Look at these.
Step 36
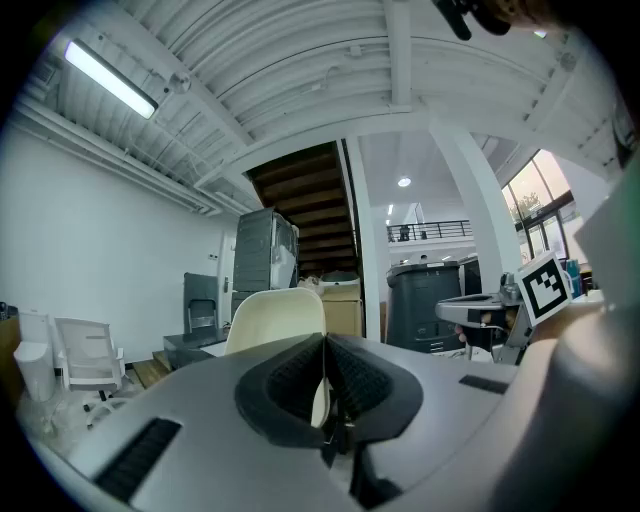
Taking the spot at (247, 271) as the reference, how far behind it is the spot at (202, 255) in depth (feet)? ~3.2 ft
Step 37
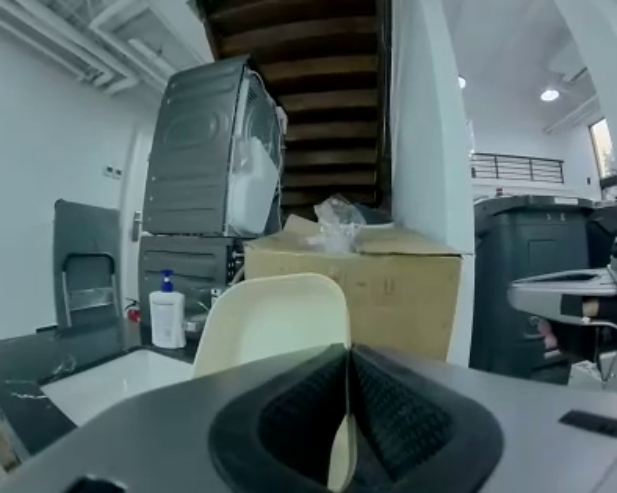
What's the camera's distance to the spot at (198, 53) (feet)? ~5.0 ft
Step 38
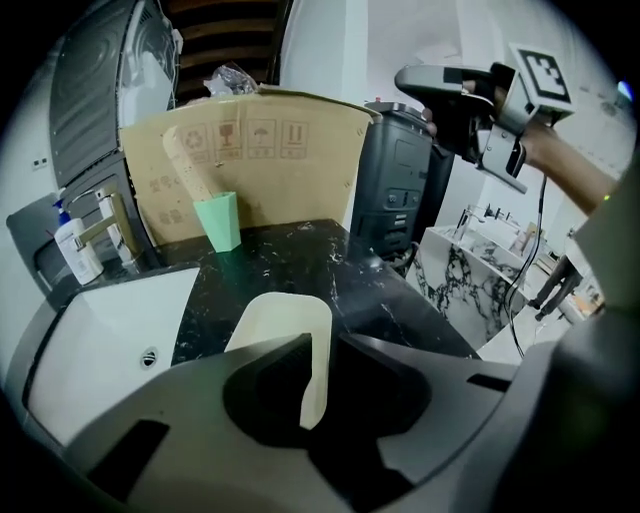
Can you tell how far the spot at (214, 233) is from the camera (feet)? ~0.7 ft
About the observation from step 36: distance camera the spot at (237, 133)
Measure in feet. ~4.0 ft
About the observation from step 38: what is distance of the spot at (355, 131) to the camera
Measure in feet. ~0.9 ft
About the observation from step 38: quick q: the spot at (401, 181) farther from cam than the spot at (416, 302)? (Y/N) Y
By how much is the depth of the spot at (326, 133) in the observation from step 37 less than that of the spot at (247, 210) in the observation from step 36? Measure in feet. 2.3 ft
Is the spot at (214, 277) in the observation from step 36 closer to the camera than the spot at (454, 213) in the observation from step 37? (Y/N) N
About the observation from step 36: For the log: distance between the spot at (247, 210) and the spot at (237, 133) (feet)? ~5.0 ft
